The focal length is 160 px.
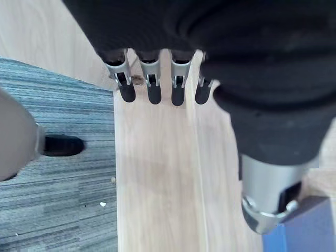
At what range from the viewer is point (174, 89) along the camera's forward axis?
6.77 inches

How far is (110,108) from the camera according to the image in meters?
0.623

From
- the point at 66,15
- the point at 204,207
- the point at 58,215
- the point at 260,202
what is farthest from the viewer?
the point at 58,215

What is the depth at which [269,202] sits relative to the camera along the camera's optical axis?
64 mm

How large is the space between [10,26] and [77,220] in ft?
1.773

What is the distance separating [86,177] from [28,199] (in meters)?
0.154

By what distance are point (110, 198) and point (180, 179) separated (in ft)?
0.884

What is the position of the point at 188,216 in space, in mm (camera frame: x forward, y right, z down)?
(652, 61, 353)

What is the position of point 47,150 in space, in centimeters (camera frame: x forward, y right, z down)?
(46.1, -36.2, 5.8)

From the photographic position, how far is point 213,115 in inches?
9.74

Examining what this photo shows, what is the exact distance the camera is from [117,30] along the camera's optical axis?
0.207 feet

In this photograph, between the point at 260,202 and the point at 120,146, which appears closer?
the point at 260,202

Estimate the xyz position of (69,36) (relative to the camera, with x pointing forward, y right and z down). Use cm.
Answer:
(35.0, -22.6, -20.5)

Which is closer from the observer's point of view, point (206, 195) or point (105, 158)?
point (206, 195)

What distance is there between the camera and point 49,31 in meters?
0.340

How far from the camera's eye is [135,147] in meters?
0.581

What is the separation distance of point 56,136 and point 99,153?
0.141 m

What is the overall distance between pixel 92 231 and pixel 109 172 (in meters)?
0.191

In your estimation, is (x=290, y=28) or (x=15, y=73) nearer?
(x=290, y=28)

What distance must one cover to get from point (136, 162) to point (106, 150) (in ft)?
0.403

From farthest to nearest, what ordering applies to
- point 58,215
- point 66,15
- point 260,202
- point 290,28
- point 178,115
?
point 178,115 → point 58,215 → point 66,15 → point 260,202 → point 290,28

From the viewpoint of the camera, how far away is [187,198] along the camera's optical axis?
66.2cm

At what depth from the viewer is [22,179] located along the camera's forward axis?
45.6 cm
